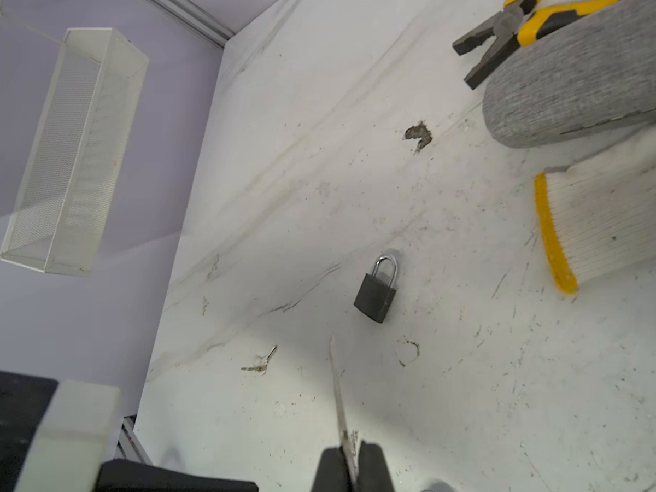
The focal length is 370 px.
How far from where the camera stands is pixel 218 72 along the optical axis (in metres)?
0.740

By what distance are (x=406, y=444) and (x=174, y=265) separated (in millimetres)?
555

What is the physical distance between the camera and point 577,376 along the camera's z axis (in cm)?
19.0

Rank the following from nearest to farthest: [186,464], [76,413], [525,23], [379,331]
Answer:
[76,413], [525,23], [379,331], [186,464]

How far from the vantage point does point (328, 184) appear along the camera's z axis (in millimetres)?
395

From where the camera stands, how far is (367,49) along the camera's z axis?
0.399 metres

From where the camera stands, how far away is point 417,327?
273 millimetres

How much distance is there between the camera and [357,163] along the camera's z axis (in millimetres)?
367

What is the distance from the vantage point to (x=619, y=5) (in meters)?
0.185

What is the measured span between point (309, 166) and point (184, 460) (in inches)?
15.72

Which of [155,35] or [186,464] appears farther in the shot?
[155,35]

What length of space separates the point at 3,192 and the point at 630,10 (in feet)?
2.451

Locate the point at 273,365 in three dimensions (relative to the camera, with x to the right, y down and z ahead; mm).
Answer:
(-58, 121, 399)

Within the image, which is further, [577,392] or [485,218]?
[485,218]

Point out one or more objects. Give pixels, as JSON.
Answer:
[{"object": "key", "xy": [337, 386]}]

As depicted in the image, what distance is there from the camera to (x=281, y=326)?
1.320 ft

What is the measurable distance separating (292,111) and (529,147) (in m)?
0.325

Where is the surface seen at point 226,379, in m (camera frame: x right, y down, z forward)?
(-0.125, 0.156, 0.463)
